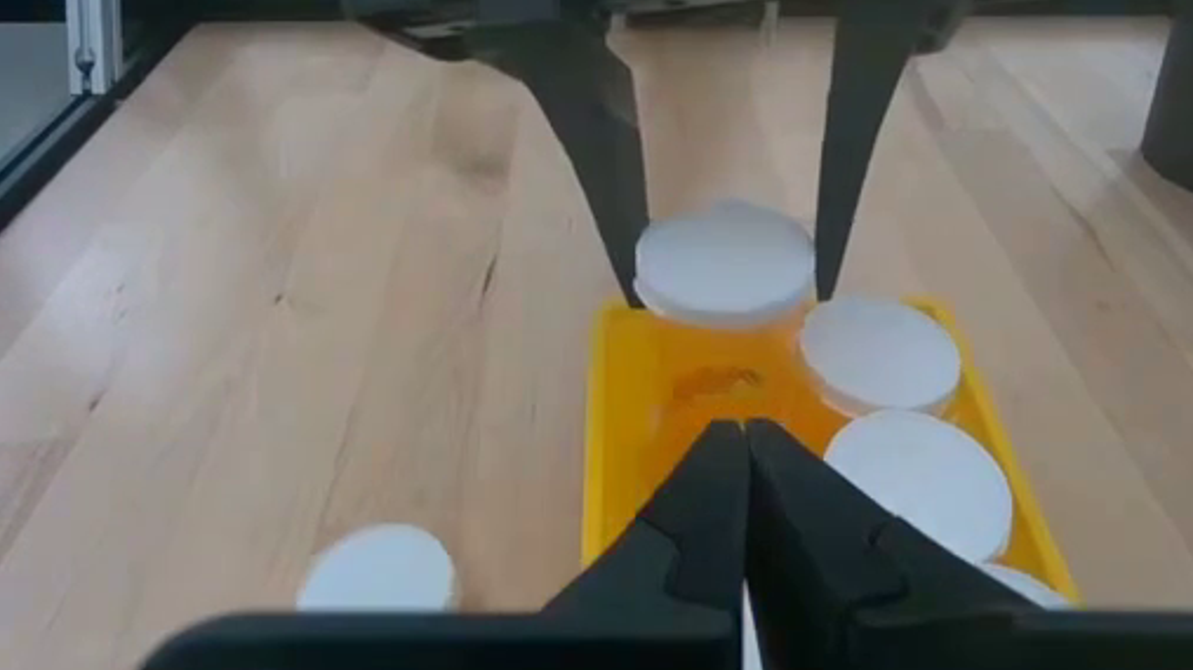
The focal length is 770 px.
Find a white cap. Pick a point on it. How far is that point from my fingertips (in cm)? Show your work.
Where the fingertips would meet: pixel (748, 471), depth: about 10.9 cm
White cap: pixel (911, 459), depth: about 18.4 cm
Ahead = object depth - fingertip depth = 18.4 - 10.9 = 7.5 cm
Right of the fingertips: about 4.7 cm
Down from the fingertips: about 1.0 cm
Total distance = sqrt(ahead^2 + right^2 + down^2) = sqrt(7.5^2 + 4.7^2 + 1.0^2) = 8.9 cm
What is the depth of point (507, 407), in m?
0.281
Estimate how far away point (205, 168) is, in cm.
39.2
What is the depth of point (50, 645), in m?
0.213
